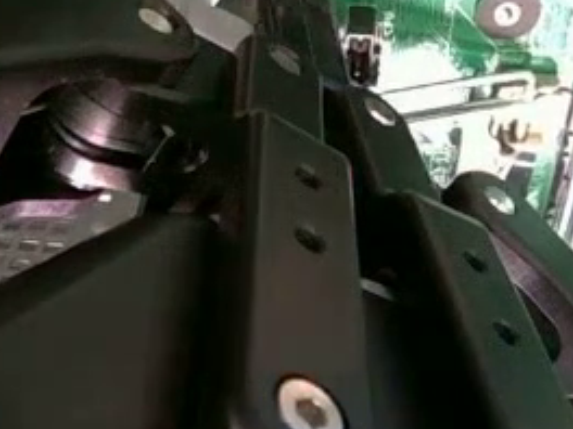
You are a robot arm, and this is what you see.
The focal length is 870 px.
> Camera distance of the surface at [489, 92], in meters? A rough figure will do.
It's roughly 0.18m from the lens.
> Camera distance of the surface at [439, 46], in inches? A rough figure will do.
The surface at [439, 46] sits about 7in away.
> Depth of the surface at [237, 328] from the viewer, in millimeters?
That's 75mm.
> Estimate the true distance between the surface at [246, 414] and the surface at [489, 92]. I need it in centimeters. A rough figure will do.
About 13cm.
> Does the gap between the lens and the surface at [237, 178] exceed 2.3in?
Yes
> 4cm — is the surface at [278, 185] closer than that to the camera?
No
